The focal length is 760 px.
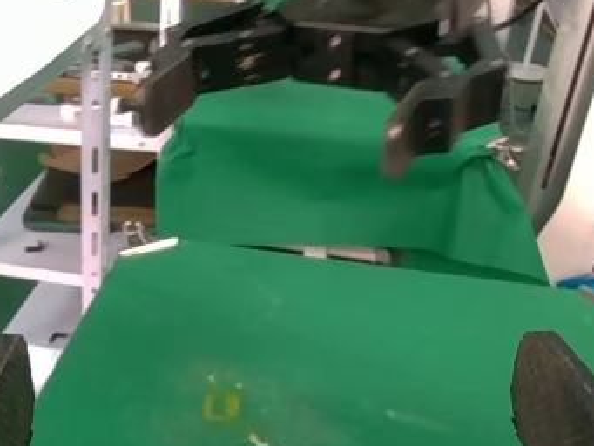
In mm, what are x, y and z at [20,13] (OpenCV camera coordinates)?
(-228, -172, 622)

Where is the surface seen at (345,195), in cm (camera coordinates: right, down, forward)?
(8.7, -4.7, 144.3)

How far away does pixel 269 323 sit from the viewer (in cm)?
80.3

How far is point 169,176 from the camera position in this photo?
1424 millimetres

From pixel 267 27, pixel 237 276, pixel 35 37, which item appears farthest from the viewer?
pixel 237 276

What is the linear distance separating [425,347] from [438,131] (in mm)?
535

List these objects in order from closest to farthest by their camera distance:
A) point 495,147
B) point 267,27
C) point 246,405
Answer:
point 267,27 < point 246,405 < point 495,147

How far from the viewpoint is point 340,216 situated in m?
1.462

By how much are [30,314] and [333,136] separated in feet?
3.417

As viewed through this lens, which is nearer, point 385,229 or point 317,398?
point 317,398

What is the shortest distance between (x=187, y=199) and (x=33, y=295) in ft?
2.747

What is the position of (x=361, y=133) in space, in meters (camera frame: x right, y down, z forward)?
(0.110, -0.156, 1.394)

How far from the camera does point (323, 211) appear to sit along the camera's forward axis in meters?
1.457

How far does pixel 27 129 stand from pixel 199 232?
1.371 ft

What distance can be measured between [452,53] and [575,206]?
1771mm

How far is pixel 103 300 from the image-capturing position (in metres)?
0.807

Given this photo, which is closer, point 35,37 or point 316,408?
point 35,37

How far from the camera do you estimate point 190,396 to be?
683 mm

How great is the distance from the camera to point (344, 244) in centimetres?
148.7

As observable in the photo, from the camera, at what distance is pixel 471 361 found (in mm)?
783

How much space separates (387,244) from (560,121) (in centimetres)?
70.8

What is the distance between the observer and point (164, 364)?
72.0cm

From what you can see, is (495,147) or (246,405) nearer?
(246,405)
